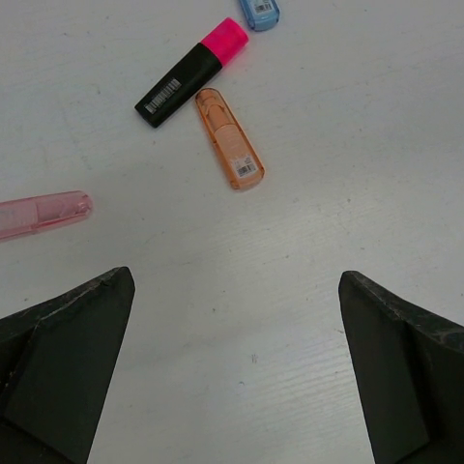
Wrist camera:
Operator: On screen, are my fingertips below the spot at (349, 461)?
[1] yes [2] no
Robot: [2]
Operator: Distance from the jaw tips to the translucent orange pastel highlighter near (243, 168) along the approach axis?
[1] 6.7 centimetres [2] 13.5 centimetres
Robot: [2]
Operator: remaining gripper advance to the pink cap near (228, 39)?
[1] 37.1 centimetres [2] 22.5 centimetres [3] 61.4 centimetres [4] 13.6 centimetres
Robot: [2]
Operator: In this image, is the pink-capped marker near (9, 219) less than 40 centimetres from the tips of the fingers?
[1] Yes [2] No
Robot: [1]
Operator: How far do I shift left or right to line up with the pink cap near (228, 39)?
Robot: 1.1 centimetres left
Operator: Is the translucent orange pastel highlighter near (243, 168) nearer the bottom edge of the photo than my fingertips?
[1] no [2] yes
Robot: [1]
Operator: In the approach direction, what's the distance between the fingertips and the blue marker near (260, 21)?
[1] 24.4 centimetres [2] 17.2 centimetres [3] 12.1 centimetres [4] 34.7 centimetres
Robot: [1]
